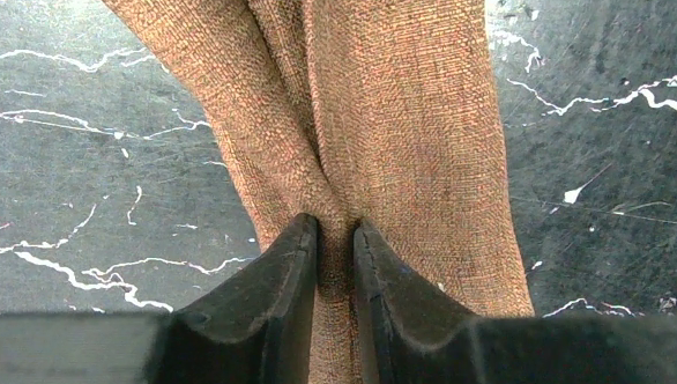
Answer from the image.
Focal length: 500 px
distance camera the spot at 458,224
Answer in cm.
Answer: 14.0 cm
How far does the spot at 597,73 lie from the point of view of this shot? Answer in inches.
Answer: 5.7 in
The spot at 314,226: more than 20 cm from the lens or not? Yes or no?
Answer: no
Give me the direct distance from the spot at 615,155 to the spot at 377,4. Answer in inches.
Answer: 3.6 in
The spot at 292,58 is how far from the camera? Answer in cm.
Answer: 12.1 cm
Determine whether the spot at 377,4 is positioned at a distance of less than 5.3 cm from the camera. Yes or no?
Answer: no
